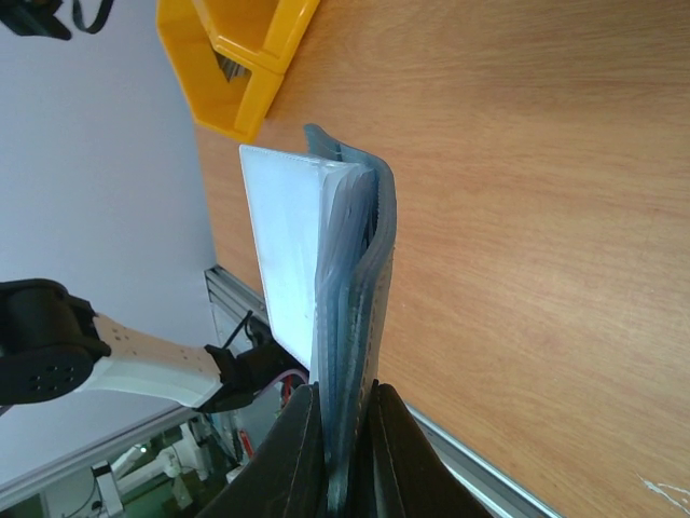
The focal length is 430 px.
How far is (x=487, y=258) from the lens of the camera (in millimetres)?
308

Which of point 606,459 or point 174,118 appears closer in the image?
point 606,459

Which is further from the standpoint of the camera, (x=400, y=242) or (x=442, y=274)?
(x=400, y=242)

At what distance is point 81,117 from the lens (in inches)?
26.71

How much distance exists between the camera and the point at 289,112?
1.519ft

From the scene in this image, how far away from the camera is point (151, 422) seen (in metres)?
0.915

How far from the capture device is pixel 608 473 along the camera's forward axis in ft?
0.911

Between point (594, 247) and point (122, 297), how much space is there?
2.595 feet

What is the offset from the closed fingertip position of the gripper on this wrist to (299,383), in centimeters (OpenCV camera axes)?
(-6.6, 16.1, 55.0)

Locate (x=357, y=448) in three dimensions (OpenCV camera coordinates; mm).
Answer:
(3, 36, 79)

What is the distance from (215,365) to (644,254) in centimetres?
50.2

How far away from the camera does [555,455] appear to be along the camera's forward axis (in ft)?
1.008

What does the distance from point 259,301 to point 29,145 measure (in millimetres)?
428

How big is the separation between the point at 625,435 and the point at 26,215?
0.812 m

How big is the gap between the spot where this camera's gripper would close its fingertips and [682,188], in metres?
0.208

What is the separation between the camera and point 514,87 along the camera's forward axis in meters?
0.256

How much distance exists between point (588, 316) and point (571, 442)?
3.92 inches

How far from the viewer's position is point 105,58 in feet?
2.218

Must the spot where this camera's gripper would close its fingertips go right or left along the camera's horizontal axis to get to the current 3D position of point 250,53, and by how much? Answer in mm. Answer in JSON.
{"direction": "left", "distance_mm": 84}

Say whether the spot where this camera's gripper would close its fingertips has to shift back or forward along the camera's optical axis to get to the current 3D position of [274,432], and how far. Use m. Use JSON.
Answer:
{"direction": "back", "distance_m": 0.026}

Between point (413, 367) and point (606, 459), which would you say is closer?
point (606, 459)

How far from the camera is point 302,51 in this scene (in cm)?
41.5

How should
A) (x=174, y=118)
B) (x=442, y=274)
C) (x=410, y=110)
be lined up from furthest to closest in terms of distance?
(x=174, y=118), (x=442, y=274), (x=410, y=110)

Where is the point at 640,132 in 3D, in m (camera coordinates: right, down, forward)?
(0.150, -0.062, 0.211)

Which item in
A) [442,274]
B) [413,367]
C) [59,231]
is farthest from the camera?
[59,231]

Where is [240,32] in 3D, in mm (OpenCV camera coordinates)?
(-93, -205, 386)

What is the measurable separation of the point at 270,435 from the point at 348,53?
1.179ft
